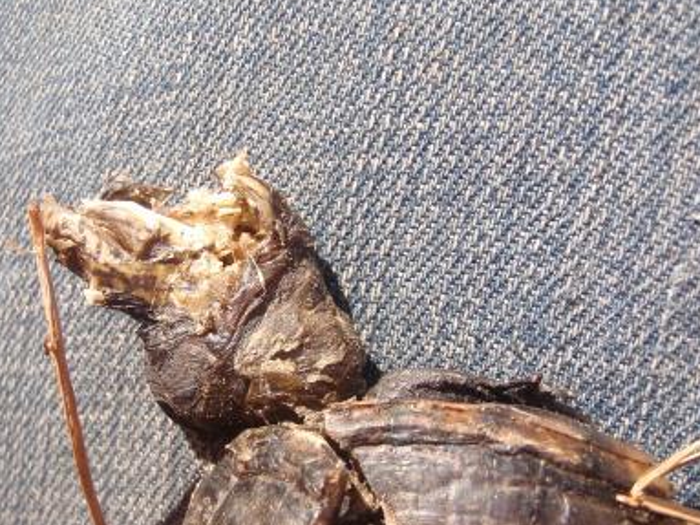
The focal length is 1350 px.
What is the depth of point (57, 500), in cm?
18.4
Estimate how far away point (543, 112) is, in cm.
16.7
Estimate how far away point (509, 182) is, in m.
0.167
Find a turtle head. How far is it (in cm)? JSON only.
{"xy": [216, 297], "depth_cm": 15.1}
